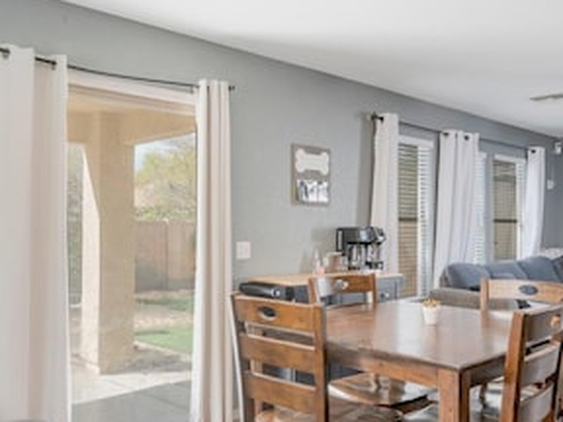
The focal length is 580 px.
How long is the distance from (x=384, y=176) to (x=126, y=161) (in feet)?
7.23

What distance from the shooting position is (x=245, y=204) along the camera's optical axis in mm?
3971

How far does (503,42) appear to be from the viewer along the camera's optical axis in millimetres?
3756

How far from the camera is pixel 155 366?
3756 millimetres

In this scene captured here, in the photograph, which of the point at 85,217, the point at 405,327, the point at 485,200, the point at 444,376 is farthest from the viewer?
the point at 485,200

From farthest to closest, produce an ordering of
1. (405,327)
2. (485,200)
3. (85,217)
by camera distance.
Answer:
(485,200), (85,217), (405,327)

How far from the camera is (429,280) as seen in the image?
5584mm

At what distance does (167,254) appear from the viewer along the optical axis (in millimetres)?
3748

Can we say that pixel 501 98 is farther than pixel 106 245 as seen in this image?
Yes

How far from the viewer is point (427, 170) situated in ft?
18.5

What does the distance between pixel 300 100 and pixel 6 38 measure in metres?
2.02

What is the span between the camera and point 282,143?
423 cm

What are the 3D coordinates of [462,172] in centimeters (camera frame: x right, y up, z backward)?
(183, 37, -583)

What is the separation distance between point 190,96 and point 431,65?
5.94 ft

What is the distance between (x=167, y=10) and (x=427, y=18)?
146 centimetres

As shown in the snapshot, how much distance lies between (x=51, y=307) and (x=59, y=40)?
1.40 metres

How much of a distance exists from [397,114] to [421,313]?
124 inches

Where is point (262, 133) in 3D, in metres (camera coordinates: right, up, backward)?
(-0.12, 0.52, -4.12)

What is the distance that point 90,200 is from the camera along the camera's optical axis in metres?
3.42

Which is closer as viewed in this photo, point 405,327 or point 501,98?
point 405,327

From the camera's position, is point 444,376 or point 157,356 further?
point 157,356

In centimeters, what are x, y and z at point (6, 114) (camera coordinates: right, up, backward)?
(-130, 45, -290)

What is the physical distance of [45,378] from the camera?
3.00 meters
